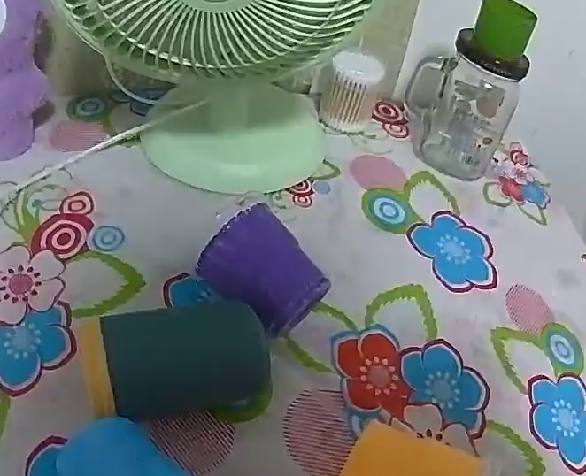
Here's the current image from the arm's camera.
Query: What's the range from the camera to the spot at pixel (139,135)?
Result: 20.2 inches
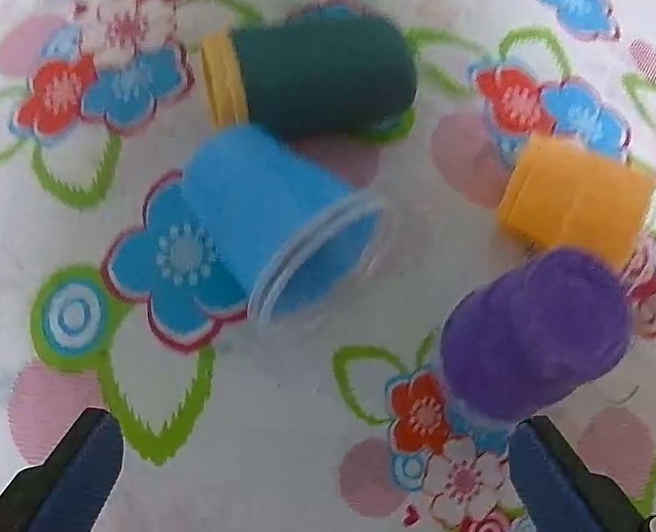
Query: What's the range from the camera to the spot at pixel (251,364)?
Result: 9.6 inches
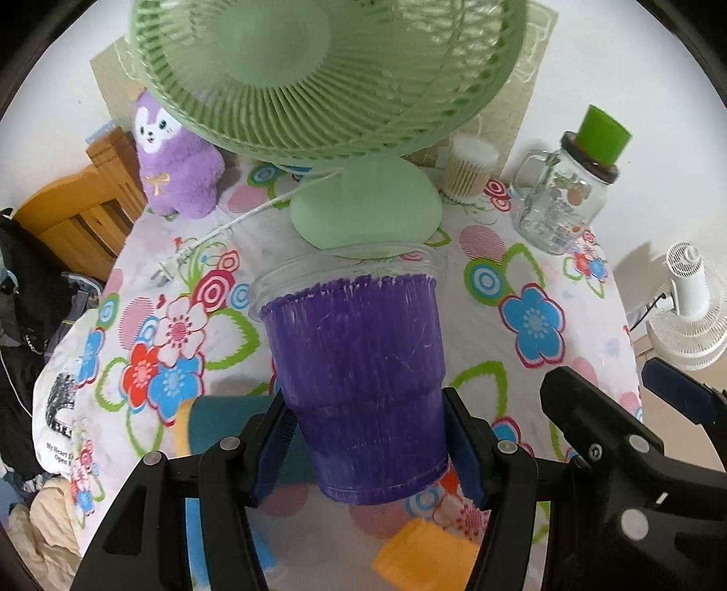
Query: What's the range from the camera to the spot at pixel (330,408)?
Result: 3.2 inches
